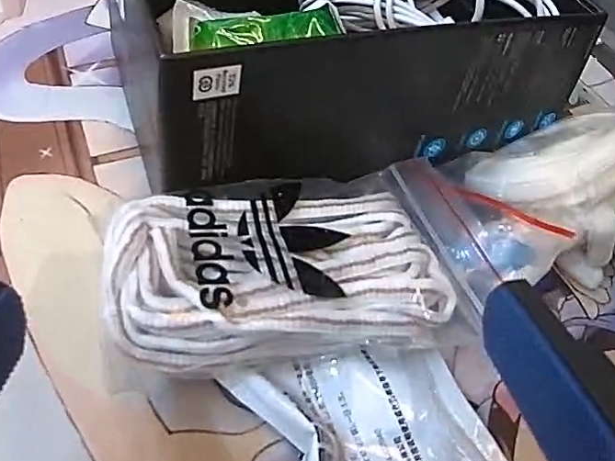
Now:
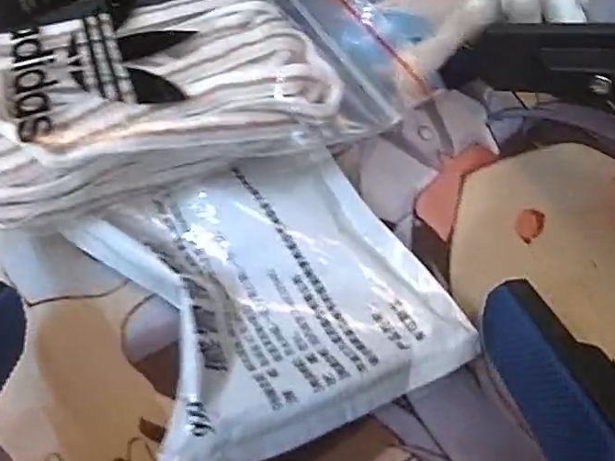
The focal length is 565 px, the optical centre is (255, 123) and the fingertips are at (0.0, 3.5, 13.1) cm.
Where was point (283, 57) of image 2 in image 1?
[416, 269]
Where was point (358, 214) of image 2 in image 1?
[451, 395]
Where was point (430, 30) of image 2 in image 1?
[531, 260]
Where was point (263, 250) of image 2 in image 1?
[374, 413]
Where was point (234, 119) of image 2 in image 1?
[374, 317]
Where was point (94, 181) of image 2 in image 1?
[254, 346]
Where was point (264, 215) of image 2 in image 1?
[380, 386]
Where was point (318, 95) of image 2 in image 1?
[436, 303]
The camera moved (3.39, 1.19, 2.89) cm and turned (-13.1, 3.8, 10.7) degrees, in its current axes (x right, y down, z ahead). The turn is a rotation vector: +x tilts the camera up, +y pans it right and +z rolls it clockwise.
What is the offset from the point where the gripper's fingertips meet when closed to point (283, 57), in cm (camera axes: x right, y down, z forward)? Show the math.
In image 1: (416, 269)
Lens distortion: too large to triangulate
Depth ≈ 12.2 cm
Right of the camera = (x - centre x) × depth / focal length = (283 - 255) × 12.2 / 565 = 0.6 cm
Down from the camera = (y - centre y) × depth / focal length = (57 - 123) × 12.2 / 565 = -1.4 cm
From the fingertips = (right, down, depth) - fingertips = (0.6, -1.4, 12.2) - (0.0, 3.5, 13.1) = (0.6, -4.9, -0.9) cm
Is that point where the fingertips would close? no
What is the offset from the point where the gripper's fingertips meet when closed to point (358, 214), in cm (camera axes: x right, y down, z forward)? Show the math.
In image 1: (451, 395)
Lens distortion: too large to triangulate
Depth ≈ 12.4 cm
Right of the camera = (x - centre x) × depth / focal length = (358 - 255) × 12.4 / 565 = 2.3 cm
Down from the camera = (y - centre y) × depth / focal length = (214 - 123) × 12.4 / 565 = 2.0 cm
From the fingertips = (right, down, depth) - fingertips = (2.3, 2.0, 12.4) - (0.0, 3.5, 13.1) = (2.3, -1.5, -0.7) cm
Is that point where the fingertips would close? maybe
